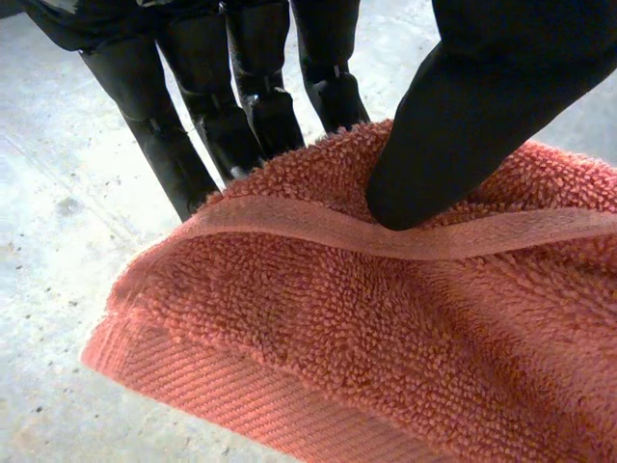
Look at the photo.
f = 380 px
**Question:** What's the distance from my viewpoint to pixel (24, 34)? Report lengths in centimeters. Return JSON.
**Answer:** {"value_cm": 107.0}

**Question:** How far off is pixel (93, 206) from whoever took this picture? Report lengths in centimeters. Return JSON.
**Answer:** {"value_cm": 77.2}

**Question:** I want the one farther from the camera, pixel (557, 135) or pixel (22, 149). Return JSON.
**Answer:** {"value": "pixel (557, 135)"}

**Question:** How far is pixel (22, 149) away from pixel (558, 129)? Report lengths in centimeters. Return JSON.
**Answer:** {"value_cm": 137.3}

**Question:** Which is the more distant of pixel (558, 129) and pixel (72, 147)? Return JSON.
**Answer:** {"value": "pixel (558, 129)"}

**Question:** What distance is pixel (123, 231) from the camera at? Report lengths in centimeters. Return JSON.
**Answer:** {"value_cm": 74.7}

